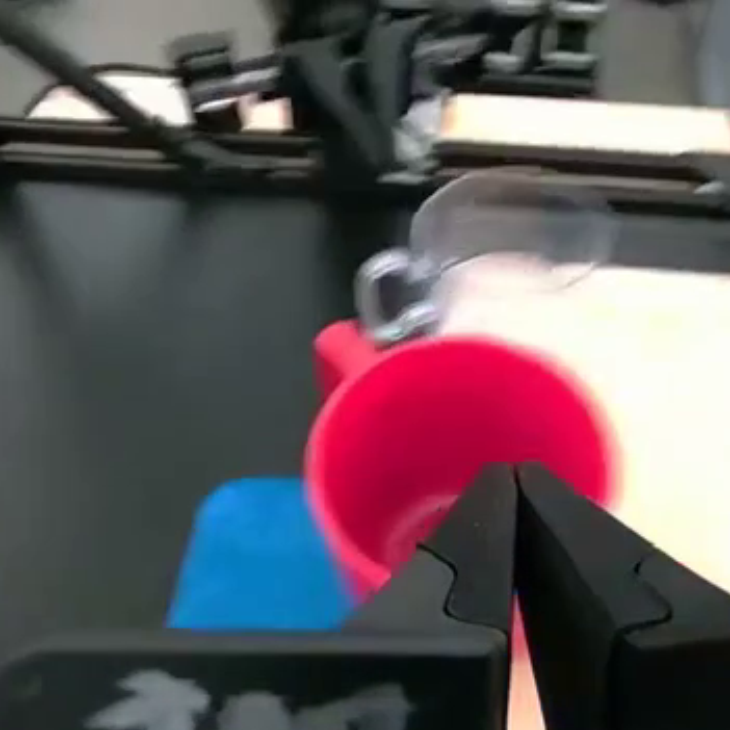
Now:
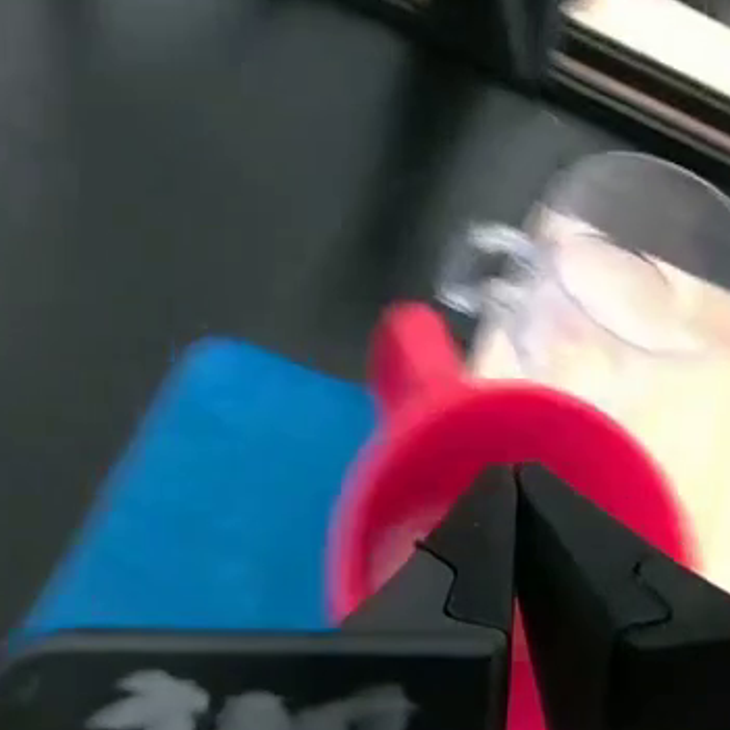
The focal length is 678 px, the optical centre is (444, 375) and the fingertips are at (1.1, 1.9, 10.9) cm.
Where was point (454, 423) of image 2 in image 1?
[385, 398]
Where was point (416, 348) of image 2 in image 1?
[338, 353]
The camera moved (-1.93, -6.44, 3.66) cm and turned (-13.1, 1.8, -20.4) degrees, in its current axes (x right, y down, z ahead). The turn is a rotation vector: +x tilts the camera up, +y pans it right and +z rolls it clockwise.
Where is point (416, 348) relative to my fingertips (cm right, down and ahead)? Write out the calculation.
In image 1: (338, 353)
Lens distortion: small
Without the rotation = (338, 353) rotated by (13.1, -1.8, 20.4) degrees = (355, 155)
Shift in y = 155 − 348 = -193 px
Pixels from centre = 155 − 375 = -220 px
Depth = (focal length × move down − pixels from centre × move ahead) / shift = (678 × (-6.44) − (-220) × 3.66) / (-193) = (-4366.32 − (-805.2)) / (-193) = -3561.12 / (-193) = 18.5 cm
Right of the camera = (x − centre x) × depth / focal length = (416 − 444) × 18.5 / 678 = -0.8 cm
Down from the camera = (y − centre y) × depth / focal length = (348 − 375) × 18.5 / 678 = -0.7 cm
From the fingertips = (right, down, depth) − fingertips = (-0.8, -0.7, 18.5) − (1.1, 1.9, 10.9) = (-1.9, -2.6, 7.6) cm
Is that point where the fingertips would close? no
